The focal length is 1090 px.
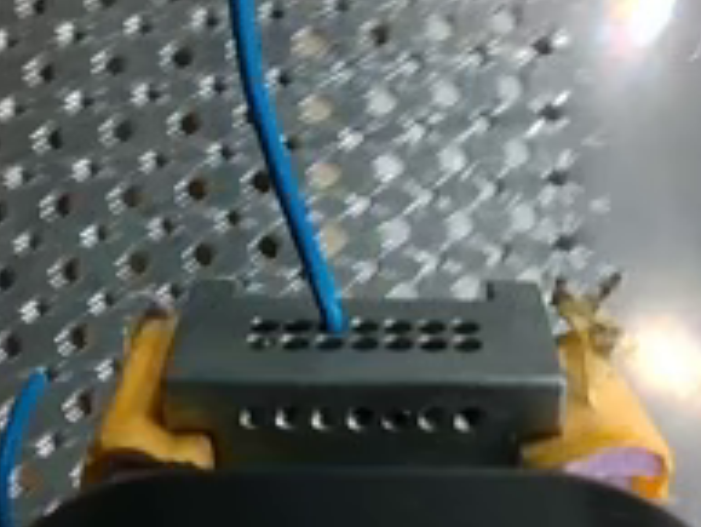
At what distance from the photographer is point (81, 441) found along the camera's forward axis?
13.65 inches

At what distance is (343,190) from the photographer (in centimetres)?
34.8

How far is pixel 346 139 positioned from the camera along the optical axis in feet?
1.146

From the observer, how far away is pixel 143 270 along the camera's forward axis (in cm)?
35.1

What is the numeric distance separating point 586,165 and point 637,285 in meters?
0.042

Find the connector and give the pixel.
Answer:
(357, 372)

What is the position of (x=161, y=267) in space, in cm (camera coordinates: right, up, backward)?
(-6.0, -0.1, -34.8)

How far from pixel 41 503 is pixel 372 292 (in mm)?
124

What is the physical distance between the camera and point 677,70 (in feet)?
1.157

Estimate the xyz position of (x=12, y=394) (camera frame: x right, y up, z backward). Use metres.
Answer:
(-0.106, -0.041, -0.343)

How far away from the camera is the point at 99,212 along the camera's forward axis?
348 millimetres

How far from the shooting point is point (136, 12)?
0.351m

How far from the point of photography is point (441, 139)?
1.144 ft

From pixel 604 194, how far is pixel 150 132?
0.478 ft

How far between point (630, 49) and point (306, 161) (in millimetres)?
109
